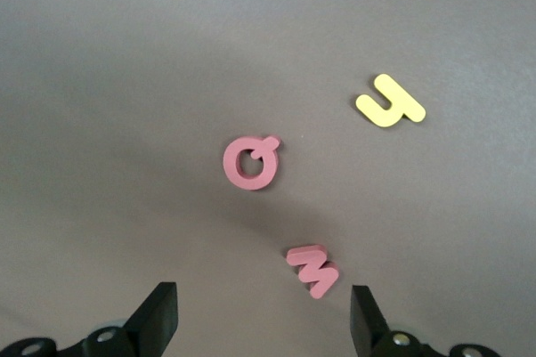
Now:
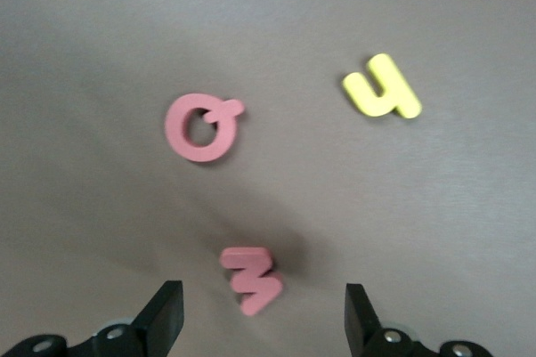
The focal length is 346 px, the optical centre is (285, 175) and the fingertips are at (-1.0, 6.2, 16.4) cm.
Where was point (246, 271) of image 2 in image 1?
[308, 266]
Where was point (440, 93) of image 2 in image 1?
[444, 91]
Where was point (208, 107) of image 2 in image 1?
[253, 147]
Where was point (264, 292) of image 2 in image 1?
[326, 279]
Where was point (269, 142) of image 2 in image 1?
[305, 163]
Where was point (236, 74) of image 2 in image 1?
[268, 114]
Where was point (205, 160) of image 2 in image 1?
[258, 188]
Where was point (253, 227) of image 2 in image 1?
[306, 230]
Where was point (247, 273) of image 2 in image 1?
[310, 267]
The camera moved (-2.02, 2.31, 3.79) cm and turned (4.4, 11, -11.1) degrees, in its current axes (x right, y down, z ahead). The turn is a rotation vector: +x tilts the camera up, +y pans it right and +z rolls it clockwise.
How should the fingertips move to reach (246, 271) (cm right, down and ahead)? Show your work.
Match in image 1: (308, 266)
Lens distortion: small
Corrected for the turn = (308, 266) rotated by (-4.4, -11, 11.1) degrees = (220, 292)
Parallax in x = 220 - 246 = -26 px
Pixels from centre = 220 - 285 = -65 px
Depth = (focal length · move right - pixels from centre · move ahead) / parallax = (346 · (-2.02) - (-65) · 3.79) / (-26) = (-698.92 - (-246.35)) / (-26) = -452.57 / (-26) = 17.4 cm
Right of the camera = (x - centre x) · depth / focal length = (246 - 285) · 17.4 / 346 = -2.0 cm
Down from the camera = (y - centre y) · depth / focal length = (271 - 175) · 17.4 / 346 = 4.8 cm
From the fingertips = (right, down, depth) - fingertips = (-2.0, 4.8, 17.4) - (-1.0, 6.2, 16.4) = (-1.0, -1.4, 1.0) cm
Between the fingers? maybe
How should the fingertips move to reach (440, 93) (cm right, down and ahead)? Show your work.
Match in image 1: (444, 91)
Lens distortion: small
Corrected for the turn = (444, 91) rotated by (-4.4, -11, 11.1) degrees = (378, 147)
Parallax in x = 378 - 440 = -62 px
Pixels from centre = 378 - 285 = 93 px
Depth = (focal length · move right - pixels from centre · move ahead) / parallax = (346 · (-2.02) - 93 · 3.79) / (-62) = (-698.92 - 352.47) / (-62) = -1051.39 / (-62) = 17.0 cm
Right of the camera = (x - centre x) · depth / focal length = (440 - 285) · 17.0 / 346 = 7.6 cm
Down from the camera = (y - centre y) · depth / focal length = (93 - 175) · 17.0 / 346 = -4.0 cm
From the fingertips = (right, down, depth) - fingertips = (7.6, -4.0, 17.0) - (-1.0, 6.2, 16.4) = (8.6, -10.2, 0.6) cm
Between the fingers? no
